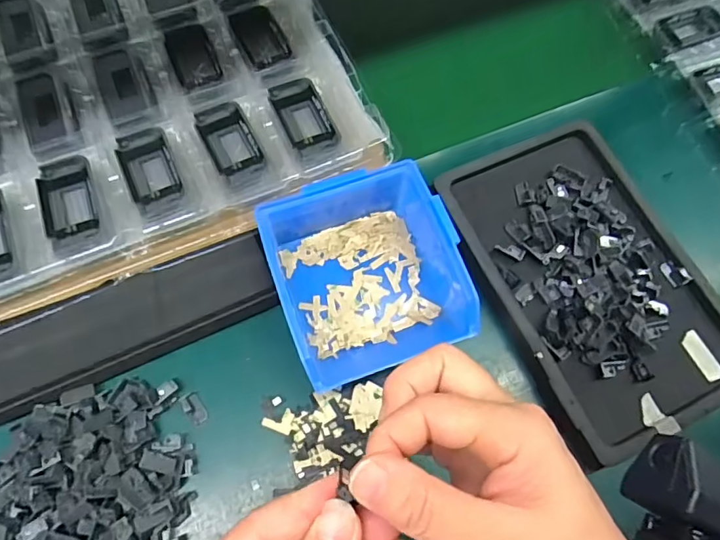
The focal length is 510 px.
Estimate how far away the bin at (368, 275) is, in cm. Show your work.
Endpoints: (335, 176), (403, 363)
Physical size: about 14.4 cm
Apparent size = sqrt((403 - 335)^2 + (363 - 176)^2) = 199 px
Distance from the camera = focal length * physical size / apparent size = 510 * 14.4 / 199 = 36.9 cm
